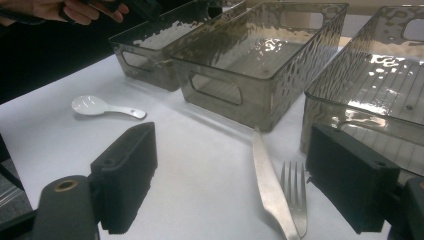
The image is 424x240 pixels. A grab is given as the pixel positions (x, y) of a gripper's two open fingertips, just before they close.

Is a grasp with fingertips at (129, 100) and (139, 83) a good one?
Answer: No

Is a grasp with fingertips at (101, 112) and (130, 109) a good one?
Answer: No

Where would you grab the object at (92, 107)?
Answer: [[79, 123], [107, 96]]

